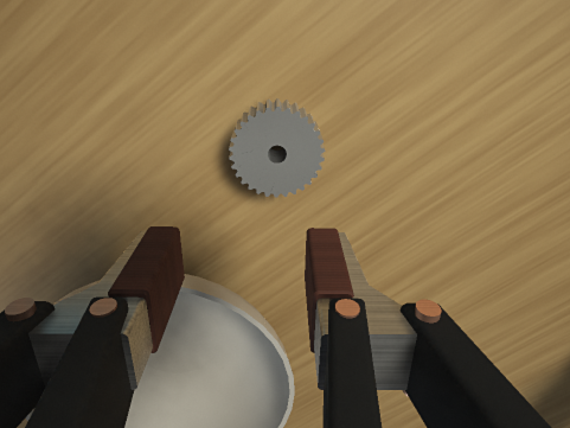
[INFO] depth reading for point (x=298, y=391): 0.31 m
[INFO] farther from viewpoint the gear @ (x=276, y=163) vs the bowl @ (x=206, y=389): the bowl
[INFO] point (x=215, y=157) camera distance: 0.22 m
[INFO] point (x=424, y=238) camera range: 0.25 m
[INFO] estimated depth of point (x=172, y=421): 0.30 m
[INFO] point (x=283, y=0) depth from viewpoint: 0.18 m
[INFO] point (x=255, y=361) distance from viewpoint: 0.28 m
